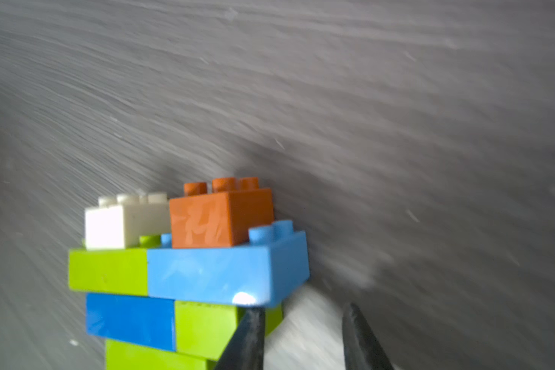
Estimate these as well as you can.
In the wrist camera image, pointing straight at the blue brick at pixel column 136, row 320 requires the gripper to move down.
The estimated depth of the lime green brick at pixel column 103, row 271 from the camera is 115 mm.
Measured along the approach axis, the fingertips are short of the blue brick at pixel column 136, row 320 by 7 mm.
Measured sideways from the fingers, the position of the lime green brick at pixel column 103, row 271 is 101 mm to the left.
